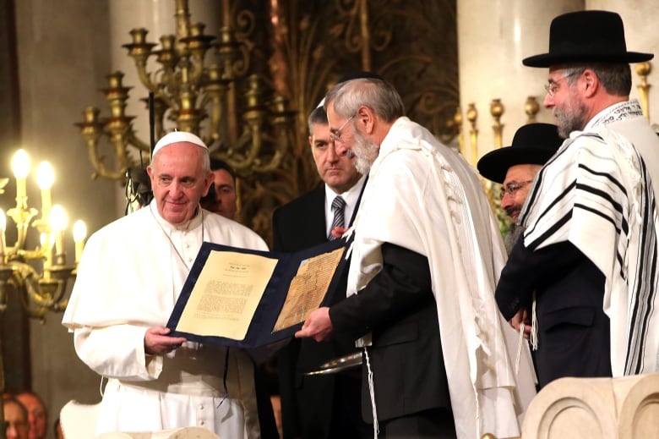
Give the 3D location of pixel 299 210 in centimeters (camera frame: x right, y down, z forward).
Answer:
(-14, -4, 1014)

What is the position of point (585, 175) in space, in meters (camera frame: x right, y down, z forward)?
(0.79, -0.14, 6.79)

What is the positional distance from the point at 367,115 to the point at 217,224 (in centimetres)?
117

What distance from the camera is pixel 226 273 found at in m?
8.21

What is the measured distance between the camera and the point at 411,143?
7.82 metres

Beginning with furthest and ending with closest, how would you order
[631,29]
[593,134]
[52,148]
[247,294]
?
[52,148] → [631,29] → [247,294] → [593,134]

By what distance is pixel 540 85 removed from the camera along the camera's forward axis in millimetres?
13783

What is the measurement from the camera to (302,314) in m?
7.89

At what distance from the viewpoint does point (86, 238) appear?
57.4ft

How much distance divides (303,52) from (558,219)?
1159 centimetres

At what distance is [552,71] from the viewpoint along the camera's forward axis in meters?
7.26

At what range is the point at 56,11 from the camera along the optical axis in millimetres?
17229

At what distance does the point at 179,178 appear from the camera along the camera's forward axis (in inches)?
335

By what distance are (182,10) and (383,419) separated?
7391 mm

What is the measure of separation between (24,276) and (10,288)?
461 centimetres

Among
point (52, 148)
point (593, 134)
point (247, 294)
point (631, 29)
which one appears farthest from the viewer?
point (52, 148)

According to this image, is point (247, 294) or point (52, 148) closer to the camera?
point (247, 294)

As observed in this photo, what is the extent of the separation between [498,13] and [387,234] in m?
6.83

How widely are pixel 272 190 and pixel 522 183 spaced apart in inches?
360

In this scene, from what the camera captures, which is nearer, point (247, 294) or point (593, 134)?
point (593, 134)

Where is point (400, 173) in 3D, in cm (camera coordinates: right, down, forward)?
(25, -16, 769)

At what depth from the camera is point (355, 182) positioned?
9948 millimetres
